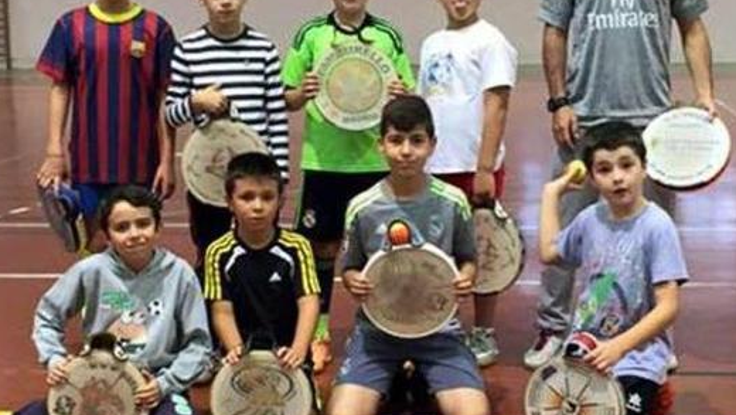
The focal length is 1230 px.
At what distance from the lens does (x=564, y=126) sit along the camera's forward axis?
5109mm

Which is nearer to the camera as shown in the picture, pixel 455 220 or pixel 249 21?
pixel 455 220

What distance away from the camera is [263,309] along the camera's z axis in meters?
4.63

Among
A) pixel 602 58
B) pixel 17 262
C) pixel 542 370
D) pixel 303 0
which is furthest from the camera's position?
pixel 303 0

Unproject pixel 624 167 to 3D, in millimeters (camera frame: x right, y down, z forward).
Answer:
(918, -142, 4415)

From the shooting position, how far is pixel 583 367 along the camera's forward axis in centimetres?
419

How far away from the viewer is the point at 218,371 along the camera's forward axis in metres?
4.50

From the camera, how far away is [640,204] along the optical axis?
4.56 meters

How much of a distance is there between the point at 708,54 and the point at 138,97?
2.43 meters

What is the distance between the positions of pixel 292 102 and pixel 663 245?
1.70 metres

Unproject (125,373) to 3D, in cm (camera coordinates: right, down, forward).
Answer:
(-83, 57, 424)

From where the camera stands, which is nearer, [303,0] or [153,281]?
[153,281]

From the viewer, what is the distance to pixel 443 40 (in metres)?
5.18

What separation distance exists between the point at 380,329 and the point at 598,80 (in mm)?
1424

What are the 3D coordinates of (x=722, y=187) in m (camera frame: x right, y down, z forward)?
(2.82, -0.16, 9.82)

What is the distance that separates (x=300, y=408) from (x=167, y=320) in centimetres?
59

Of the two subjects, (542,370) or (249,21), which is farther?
(249,21)

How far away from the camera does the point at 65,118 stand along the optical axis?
543 centimetres

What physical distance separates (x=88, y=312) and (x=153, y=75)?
3.91 feet

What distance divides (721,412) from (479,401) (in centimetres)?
96

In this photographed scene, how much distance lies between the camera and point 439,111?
17.1 ft

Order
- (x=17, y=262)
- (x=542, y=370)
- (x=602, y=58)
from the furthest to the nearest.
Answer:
(x=17, y=262)
(x=602, y=58)
(x=542, y=370)

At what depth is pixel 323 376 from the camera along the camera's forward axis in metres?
5.22
